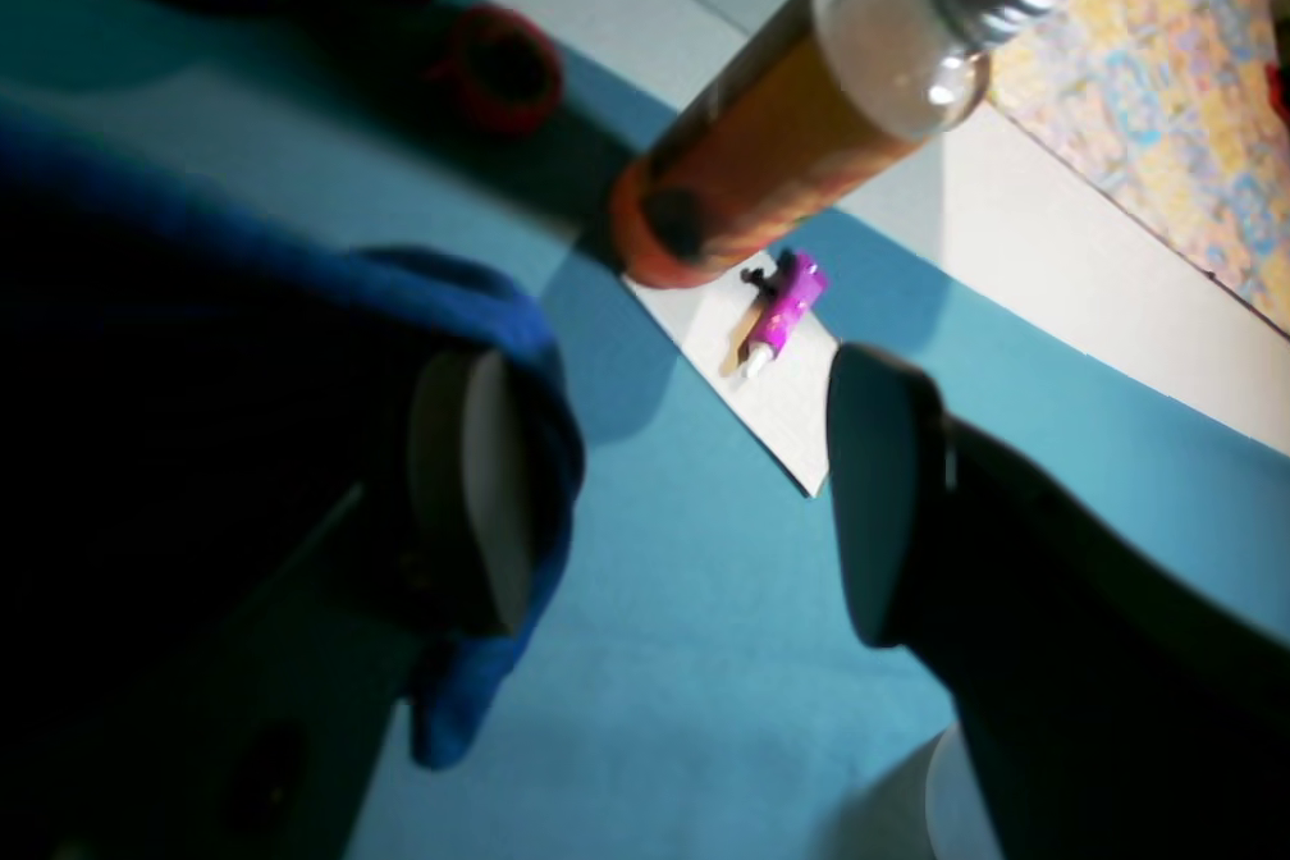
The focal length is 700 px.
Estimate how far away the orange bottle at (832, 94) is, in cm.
21.6
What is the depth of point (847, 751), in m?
0.32
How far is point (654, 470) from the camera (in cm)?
29.6
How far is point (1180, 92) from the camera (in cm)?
73.9
